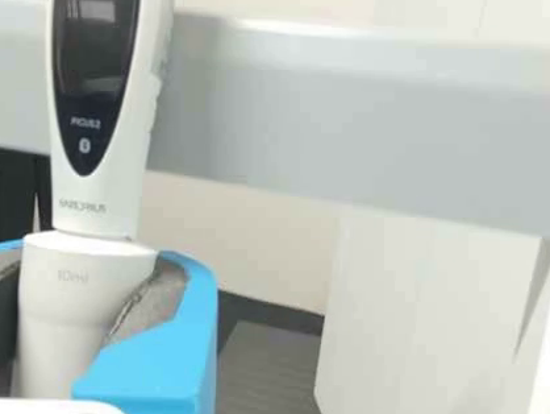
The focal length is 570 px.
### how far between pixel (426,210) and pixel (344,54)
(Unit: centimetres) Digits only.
5

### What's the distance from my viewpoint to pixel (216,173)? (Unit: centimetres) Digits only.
18

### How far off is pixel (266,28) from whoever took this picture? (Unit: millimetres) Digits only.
170

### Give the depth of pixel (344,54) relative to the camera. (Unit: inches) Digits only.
6

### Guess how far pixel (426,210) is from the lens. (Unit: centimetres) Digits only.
17

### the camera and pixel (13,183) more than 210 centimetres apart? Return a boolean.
False

